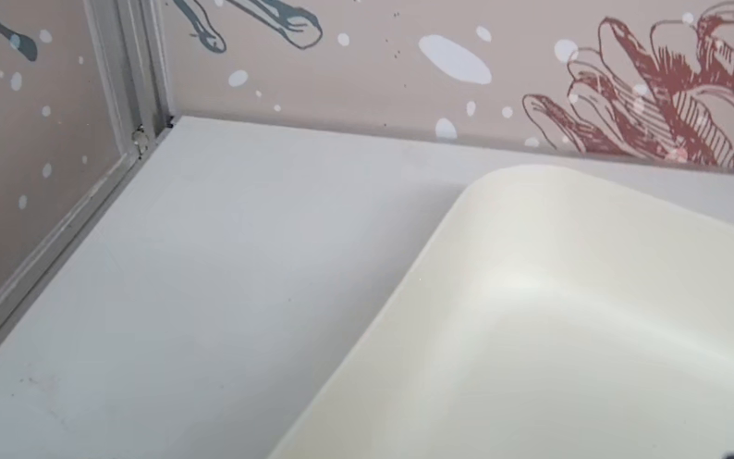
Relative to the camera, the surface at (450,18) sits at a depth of 48.8 centimetres.
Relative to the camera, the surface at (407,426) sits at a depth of 31.6 centimetres.
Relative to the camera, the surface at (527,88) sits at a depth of 50.8 centimetres.
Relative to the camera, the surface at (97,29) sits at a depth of 50.1 centimetres.
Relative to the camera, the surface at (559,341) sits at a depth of 34.7 centimetres.
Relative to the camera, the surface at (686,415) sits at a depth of 31.1 centimetres.
